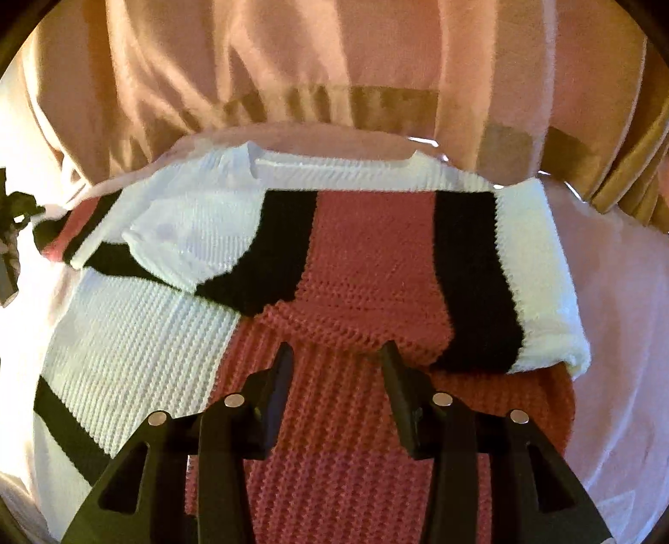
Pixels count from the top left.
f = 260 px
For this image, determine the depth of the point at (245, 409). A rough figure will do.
It's about 7 cm away.

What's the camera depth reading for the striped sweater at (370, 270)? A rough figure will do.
18 cm or so.

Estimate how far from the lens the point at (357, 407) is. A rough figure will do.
Approximately 13 cm.

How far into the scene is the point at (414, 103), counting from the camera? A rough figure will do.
Looks like 28 cm.

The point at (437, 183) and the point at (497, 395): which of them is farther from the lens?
I think the point at (437, 183).

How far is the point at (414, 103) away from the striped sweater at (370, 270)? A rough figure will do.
It comes to 25 cm.

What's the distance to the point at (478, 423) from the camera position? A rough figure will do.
7 cm or so.

